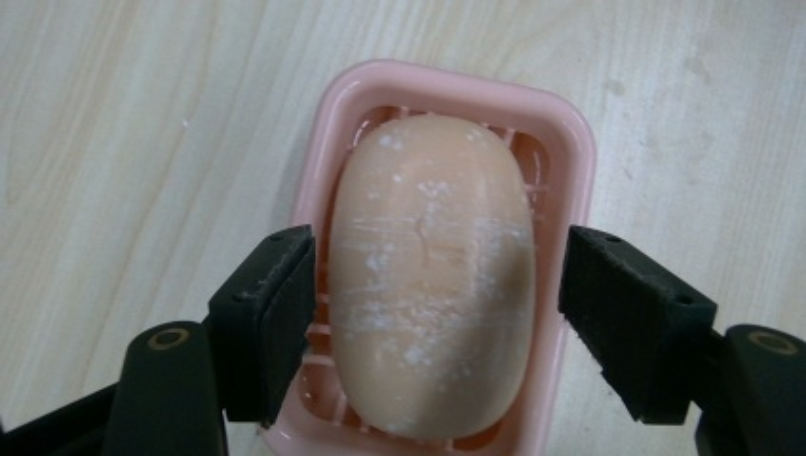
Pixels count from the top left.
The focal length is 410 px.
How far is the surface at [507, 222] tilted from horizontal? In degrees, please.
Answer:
24
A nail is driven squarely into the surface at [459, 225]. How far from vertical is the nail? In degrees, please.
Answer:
2
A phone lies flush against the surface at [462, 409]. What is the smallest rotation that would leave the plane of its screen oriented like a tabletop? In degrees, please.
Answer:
22
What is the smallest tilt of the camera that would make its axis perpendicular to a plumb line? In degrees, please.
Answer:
86
